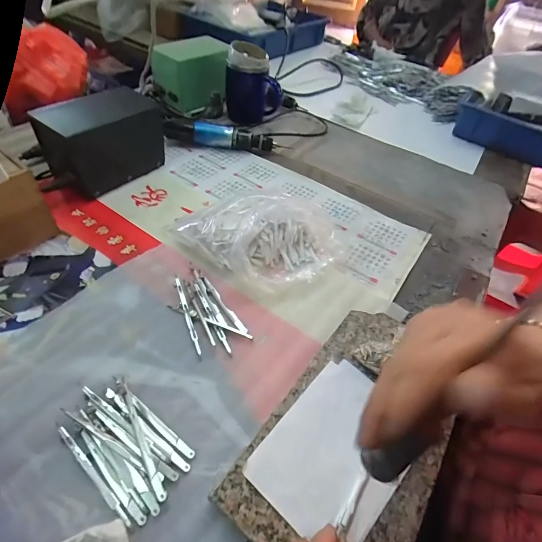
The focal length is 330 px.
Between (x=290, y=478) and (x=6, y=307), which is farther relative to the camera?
(x=6, y=307)

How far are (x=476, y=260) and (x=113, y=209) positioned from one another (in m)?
0.55

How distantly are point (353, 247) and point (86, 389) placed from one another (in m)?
0.37

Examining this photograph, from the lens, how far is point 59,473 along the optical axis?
0.27 meters

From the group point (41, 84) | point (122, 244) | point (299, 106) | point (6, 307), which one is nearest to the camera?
point (6, 307)

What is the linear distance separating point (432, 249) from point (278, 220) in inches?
9.38

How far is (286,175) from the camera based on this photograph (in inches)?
23.46

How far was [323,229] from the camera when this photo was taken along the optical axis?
0.46 m

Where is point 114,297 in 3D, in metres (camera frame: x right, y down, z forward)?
(-0.182, 0.031, 0.389)

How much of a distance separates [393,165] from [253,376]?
20.74 inches

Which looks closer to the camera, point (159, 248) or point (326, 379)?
point (326, 379)

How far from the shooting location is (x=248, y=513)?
241 millimetres

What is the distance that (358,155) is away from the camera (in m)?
0.69

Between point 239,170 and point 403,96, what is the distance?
604 mm

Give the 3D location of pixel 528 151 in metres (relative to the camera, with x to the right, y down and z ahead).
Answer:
(0.556, -0.259, 0.721)

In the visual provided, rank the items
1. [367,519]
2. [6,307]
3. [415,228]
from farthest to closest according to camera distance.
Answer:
[415,228]
[6,307]
[367,519]

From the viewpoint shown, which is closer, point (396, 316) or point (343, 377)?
point (343, 377)

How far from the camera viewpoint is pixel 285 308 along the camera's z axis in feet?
1.29

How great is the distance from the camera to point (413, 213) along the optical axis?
0.56 m

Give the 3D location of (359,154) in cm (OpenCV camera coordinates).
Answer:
(18.5, -24.3, 69.5)

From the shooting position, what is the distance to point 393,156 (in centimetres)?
69.2

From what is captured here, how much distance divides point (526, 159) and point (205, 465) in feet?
2.83

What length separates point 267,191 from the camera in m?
0.57
